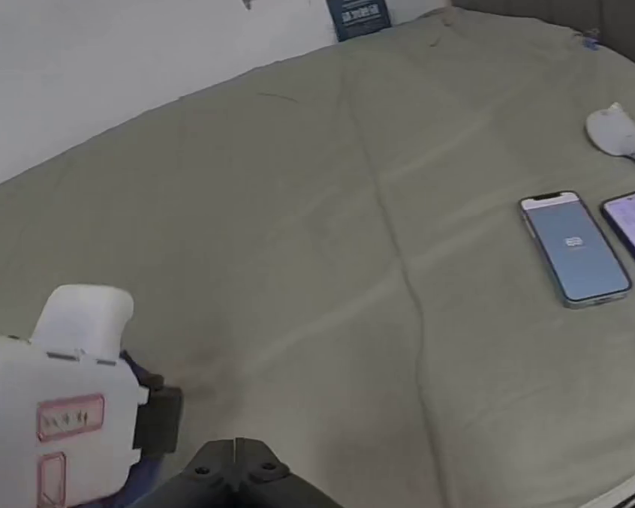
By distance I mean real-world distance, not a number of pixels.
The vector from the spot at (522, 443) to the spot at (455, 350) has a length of 3.6 in.
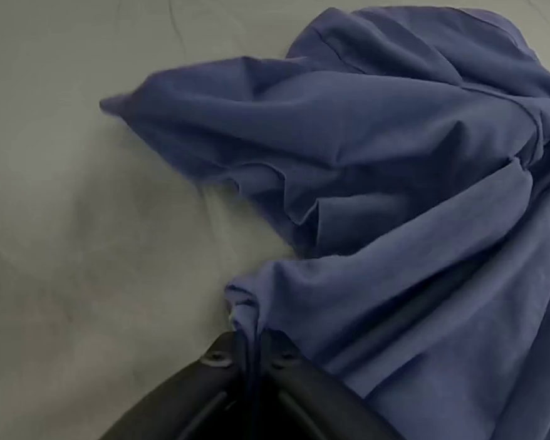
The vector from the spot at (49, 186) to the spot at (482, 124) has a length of 7.9 in.
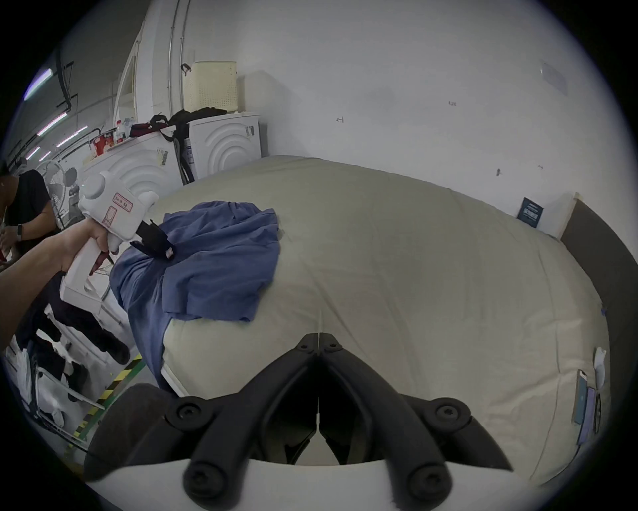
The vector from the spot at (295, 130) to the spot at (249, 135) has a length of 13.0 in.
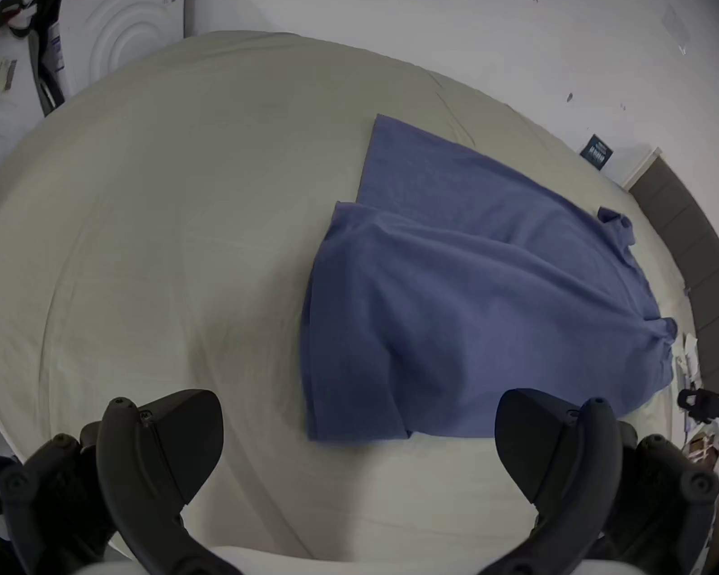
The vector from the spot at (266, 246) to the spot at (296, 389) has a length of 3.0 in.
